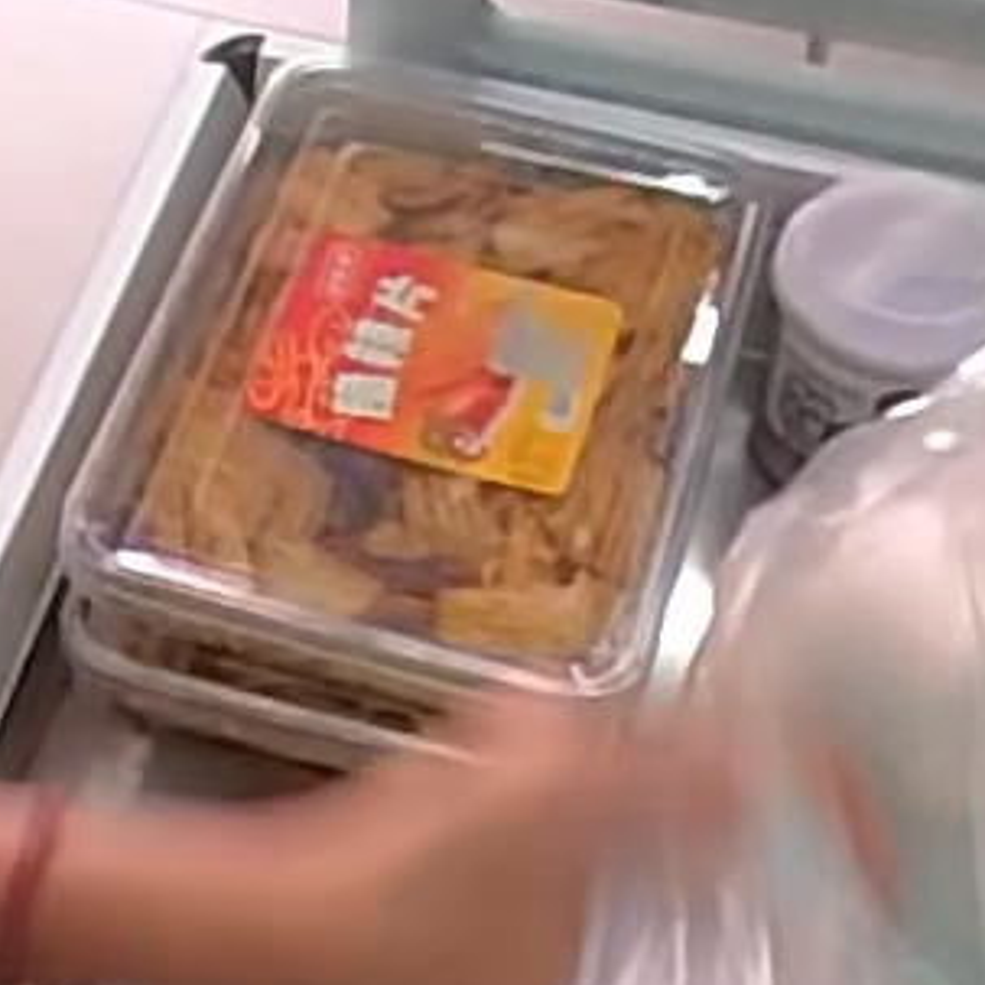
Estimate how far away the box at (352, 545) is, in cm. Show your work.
Endpoints: (497, 93), (308, 765)
Real span ~ 26.5 cm
Apparent span = sqrt((497 - 308)**2 + (765 - 93)**2) = 698 px
Focal length ~ 2010 px
Depth = focal length * real span / apparent span = 2010 * 26.5 / 698 = 76.3 cm
